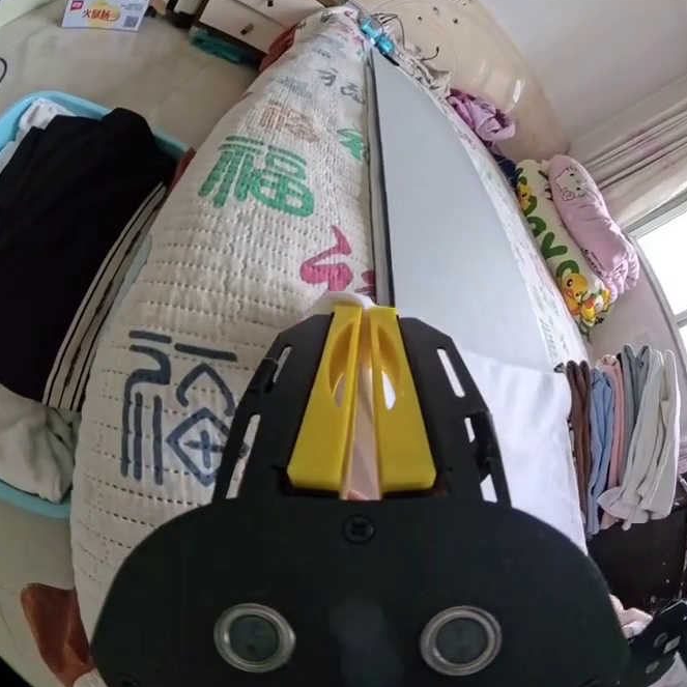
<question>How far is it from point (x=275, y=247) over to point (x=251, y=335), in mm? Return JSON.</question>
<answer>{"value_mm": 75}</answer>
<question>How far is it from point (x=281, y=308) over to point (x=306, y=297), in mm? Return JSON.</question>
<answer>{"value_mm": 24}</answer>
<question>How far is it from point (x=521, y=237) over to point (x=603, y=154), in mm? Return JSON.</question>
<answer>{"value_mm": 1789}</answer>
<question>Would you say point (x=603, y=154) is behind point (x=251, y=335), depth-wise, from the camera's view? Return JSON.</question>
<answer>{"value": true}</answer>
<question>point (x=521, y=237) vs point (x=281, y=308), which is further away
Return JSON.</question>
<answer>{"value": "point (x=521, y=237)"}</answer>
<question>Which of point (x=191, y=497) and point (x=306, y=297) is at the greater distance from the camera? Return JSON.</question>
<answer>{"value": "point (x=306, y=297)"}</answer>
